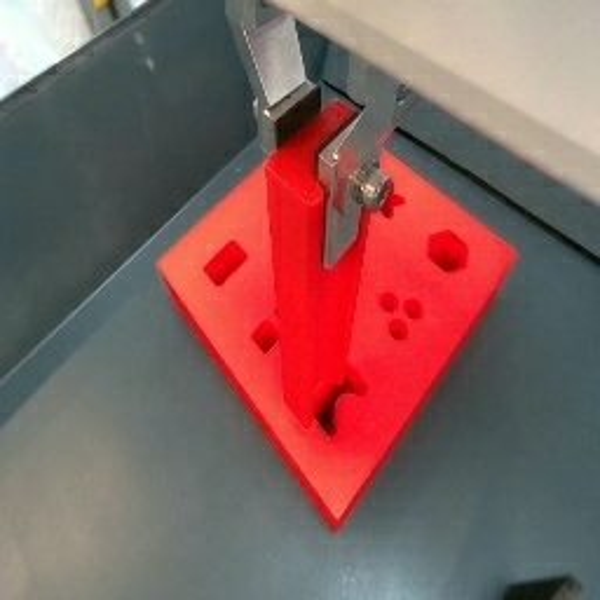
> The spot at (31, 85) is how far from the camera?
12.1 in.
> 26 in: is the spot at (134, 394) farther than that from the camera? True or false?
False.
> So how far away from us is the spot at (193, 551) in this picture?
11.0 in.
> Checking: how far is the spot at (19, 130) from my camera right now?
12.0 in.
